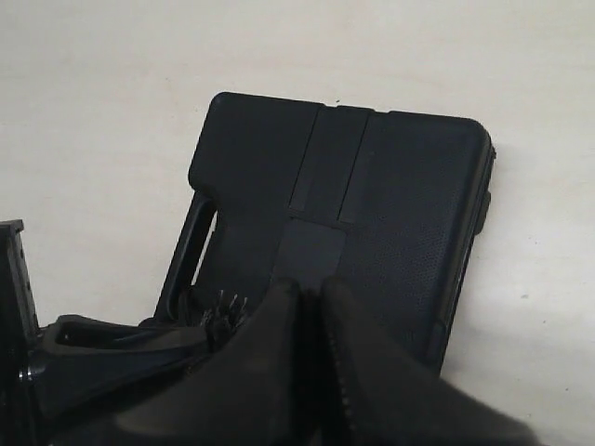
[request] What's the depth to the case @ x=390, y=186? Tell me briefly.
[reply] I'd estimate 10.9 inches.
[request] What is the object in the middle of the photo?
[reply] It is a closed black case with a carrying handle.
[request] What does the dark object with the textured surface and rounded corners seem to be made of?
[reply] Hard black plastic
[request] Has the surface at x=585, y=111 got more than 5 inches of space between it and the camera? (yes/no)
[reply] yes
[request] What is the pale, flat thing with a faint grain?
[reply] It looks like a wooden tabletop.
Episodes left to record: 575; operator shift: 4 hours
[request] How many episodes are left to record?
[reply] 575 episodes
